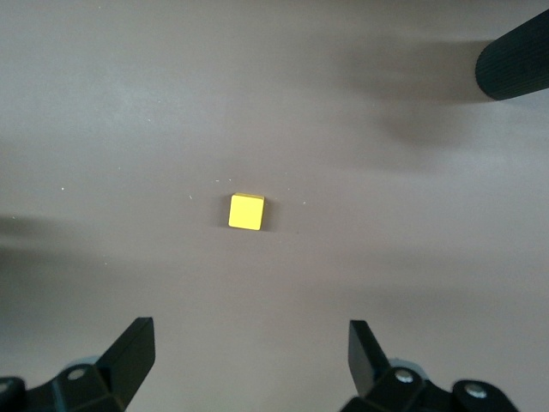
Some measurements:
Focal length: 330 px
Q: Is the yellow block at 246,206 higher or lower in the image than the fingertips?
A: higher
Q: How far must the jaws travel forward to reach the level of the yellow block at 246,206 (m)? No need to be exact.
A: roughly 0.36 m
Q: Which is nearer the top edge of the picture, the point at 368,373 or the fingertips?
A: the fingertips
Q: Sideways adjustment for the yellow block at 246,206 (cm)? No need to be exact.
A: left by 3 cm
